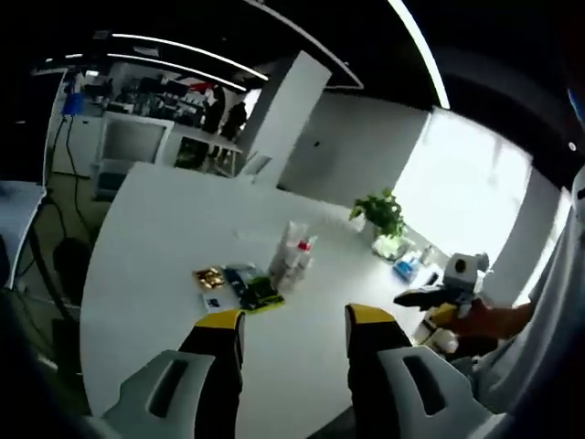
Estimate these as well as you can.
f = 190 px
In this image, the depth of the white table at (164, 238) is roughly 0.438 m.
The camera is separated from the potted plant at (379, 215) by 1.157 m.
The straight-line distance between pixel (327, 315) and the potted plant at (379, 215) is 0.870 m.
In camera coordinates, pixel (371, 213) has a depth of 1.182 m.
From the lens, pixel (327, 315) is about 0.467 m away.
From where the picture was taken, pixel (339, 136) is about 3.216 m away.
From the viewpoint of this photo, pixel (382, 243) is 1.177 m away.
